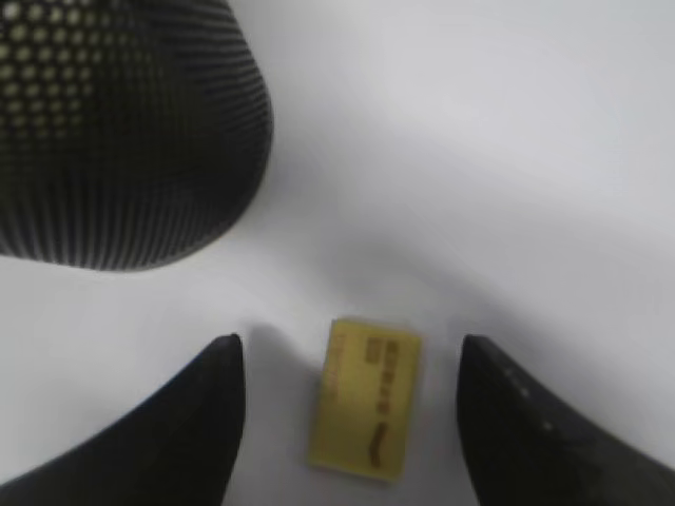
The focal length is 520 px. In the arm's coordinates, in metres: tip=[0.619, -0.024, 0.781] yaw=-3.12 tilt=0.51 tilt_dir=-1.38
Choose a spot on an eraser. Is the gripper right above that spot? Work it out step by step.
Eraser: pixel (366, 399)
Where the gripper would land: (347, 371)
Gap right in the image ≈ 0.005 m
Gap up in the image ≈ -0.006 m
Image right, in the arm's axes = (cos(yaw), sin(yaw)) = (cos(-3.12), sin(-3.12)) = (-1.000, -0.022)
Image up, in the arm's axes = (-sin(yaw), cos(yaw)) = (0.022, -1.000)
Move = gap right * image right + gap up * image up = 0.005 * (-1.000, -0.022) + (-0.006) * (0.022, -1.000) = (-0.005, 0.006) m
Goal = tip + move = (0.619, -0.024) + (-0.005, 0.006) = (0.614, -0.018) m
Distance to move = sqrt((-0.005)^2 + 0.006^2) = 0.008 m
Lined up (within 0.02 m)? 0.008 < 0.02, so yes
